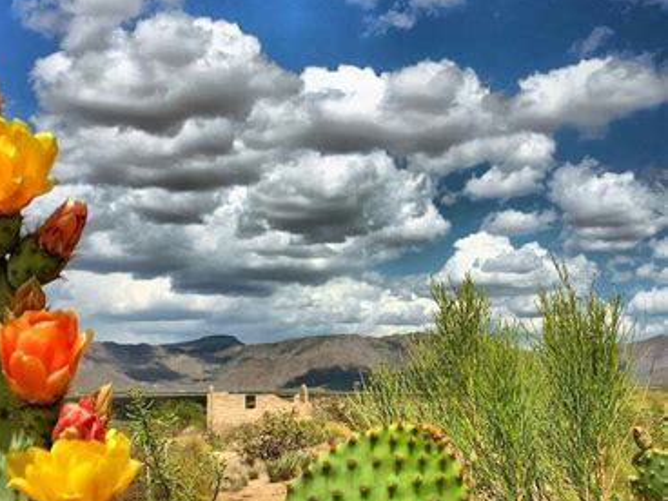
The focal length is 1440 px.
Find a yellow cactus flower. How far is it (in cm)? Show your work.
Position in the image: (75, 474)
Endpoints: (9, 480), (140, 467)
Span in the image = sqrt((140 - 9)^2 + (480 - 467)^2) = 132 px
Physical span ≈ 7.5 cm
Depth = focal length * physical span / span in the image = 1440 * 7.5 / 132 = 81.8 cm
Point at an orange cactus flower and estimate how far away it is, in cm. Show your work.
Position in the image: (40, 353)
Endpoints: (26, 402), (53, 311)
Span in the image = sqrt((53 - 26)^2 + (402 - 311)^2) = 95 px
Physical span ≈ 5.5 cm
Depth = focal length * physical span / span in the image = 1440 * 5.5 / 95 = 83.4 cm
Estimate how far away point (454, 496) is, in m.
1.09
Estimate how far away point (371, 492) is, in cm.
111.9
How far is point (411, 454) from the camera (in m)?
1.11
